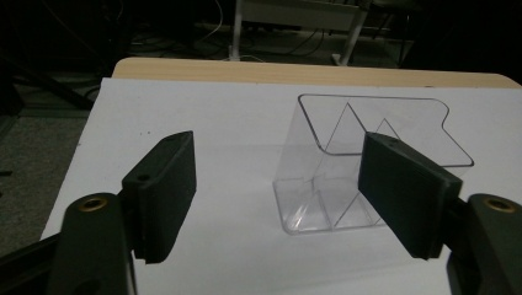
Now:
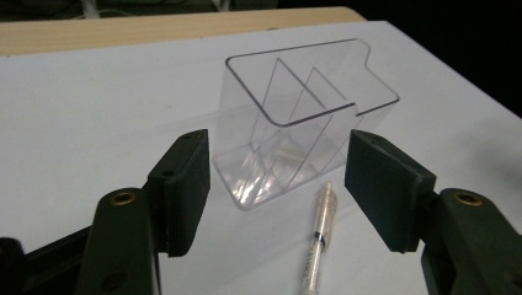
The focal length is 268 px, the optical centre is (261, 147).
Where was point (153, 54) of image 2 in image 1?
[344, 94]
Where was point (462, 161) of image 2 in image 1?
out of view
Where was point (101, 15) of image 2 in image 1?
[241, 59]
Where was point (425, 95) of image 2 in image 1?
out of view
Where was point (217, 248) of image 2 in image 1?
hidden
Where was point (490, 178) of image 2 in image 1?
out of view
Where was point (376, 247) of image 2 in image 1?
out of view
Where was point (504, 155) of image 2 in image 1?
out of view
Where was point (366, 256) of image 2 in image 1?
out of view
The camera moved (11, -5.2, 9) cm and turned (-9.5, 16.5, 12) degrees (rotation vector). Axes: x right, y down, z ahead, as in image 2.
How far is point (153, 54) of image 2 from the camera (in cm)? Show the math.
Same point in image 1: (344, 94)
Lens distortion: small
With the camera's turn undone = (344, 94) rotated by (9.5, -16.5, -12) degrees = (249, 41)
Disparity in x = 249 - 153 = 96 px
Pixels from centre = 249 - 261 = -12 px
Depth = (focal length · move right - pixels from centre · move ahead) / disparity = (268 · 11 - (-12) · 9) / 96 = (2948 - (-108)) / 96 = 3056 / 96 = 31.8 cm
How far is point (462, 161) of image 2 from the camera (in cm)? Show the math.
Same point in image 1: out of view, so can't triangulate
Estimated depth ≈ 31.5 cm
